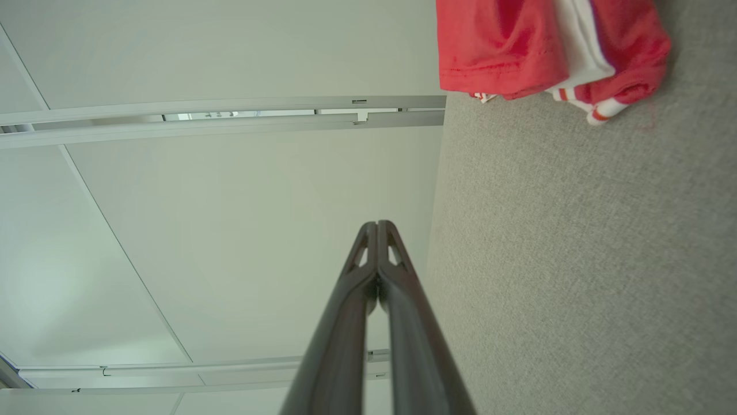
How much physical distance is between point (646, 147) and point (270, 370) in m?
1.574

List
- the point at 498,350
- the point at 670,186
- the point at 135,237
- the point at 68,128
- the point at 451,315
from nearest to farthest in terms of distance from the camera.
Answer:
the point at 670,186, the point at 498,350, the point at 451,315, the point at 68,128, the point at 135,237

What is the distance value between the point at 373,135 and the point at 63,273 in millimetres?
1208

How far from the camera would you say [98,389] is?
1.424 meters

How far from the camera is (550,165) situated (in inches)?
7.52

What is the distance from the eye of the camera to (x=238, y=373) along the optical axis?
134.5 centimetres

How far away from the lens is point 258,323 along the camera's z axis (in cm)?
114.0

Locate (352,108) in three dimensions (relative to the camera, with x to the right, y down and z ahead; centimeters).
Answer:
(-3.9, -24.7, 72.3)

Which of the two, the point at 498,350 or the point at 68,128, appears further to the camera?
the point at 68,128

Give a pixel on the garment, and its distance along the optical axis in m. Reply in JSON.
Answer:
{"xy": [518, 52], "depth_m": 0.147}

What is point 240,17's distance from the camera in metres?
0.611

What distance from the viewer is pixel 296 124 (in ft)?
2.401

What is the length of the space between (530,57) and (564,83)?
0.028m

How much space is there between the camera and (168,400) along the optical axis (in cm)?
141.0

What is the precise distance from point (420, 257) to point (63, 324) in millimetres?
1498

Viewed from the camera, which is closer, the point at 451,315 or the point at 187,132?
the point at 451,315

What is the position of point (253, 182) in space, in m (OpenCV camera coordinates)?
(-0.328, -0.066, 0.819)

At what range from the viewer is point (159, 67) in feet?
2.139
